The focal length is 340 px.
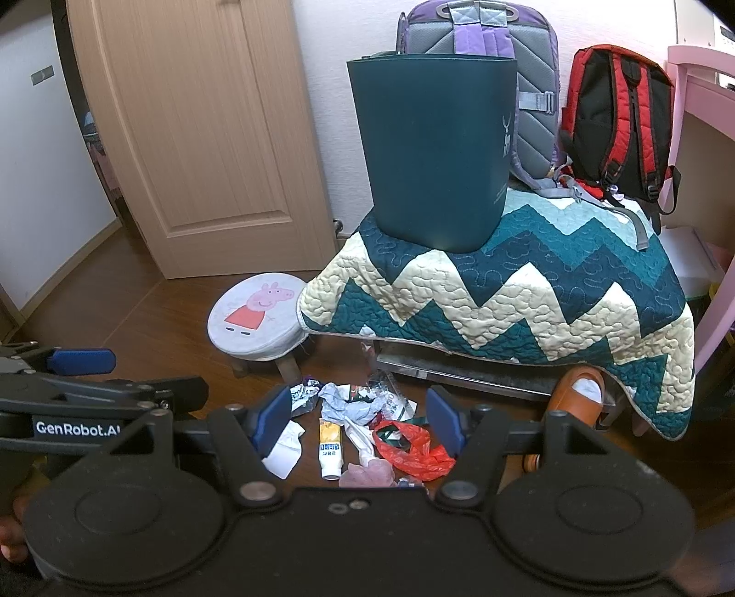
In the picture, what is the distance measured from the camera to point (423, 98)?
0.356m

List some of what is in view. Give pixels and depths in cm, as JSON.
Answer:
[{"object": "red plastic bag", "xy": [406, 447], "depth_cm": 65.1}, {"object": "pink bag", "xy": [369, 474], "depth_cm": 60.0}, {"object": "orange slipper", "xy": [574, 394], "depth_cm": 53.8}, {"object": "round cartoon-pig stool", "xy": [257, 316], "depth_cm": 80.0}, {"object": "snack wrapper", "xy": [303, 392], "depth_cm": 78.5}, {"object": "dark teal bin", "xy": [436, 146], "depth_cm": 40.1}]

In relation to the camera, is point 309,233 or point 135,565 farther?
point 309,233

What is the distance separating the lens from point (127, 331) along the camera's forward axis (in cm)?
111.1

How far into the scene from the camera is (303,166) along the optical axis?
3.005 ft

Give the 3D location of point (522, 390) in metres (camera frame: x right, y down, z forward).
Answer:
(0.332, 0.159, 0.635)

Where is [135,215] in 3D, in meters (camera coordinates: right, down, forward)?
(-0.863, -0.375, 1.073)

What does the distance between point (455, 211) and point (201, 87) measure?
32.32 inches

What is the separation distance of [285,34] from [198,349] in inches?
37.29

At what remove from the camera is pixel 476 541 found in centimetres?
4.4

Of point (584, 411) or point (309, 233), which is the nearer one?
point (584, 411)

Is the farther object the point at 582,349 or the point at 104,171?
the point at 104,171

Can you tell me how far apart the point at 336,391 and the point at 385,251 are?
336mm

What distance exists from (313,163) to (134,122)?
0.644m

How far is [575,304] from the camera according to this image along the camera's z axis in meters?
0.432

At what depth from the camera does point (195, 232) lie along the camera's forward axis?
111.2cm

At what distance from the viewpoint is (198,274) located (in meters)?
1.258

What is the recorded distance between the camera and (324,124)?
90.4cm
